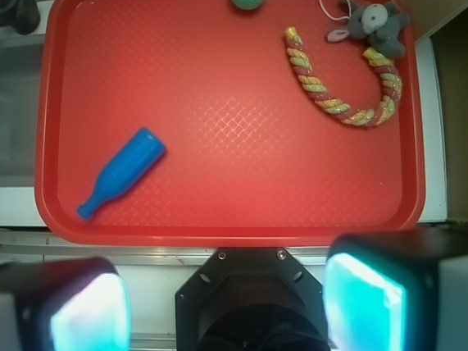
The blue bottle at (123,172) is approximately 3.3 centimetres in width.
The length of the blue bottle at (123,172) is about 11.6 centimetres.
